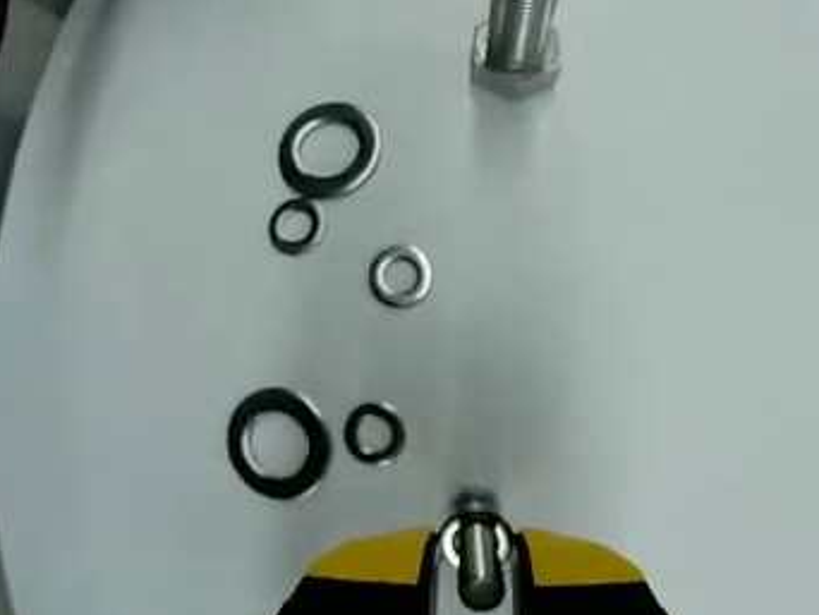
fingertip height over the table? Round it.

1 in

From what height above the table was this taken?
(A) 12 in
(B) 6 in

B

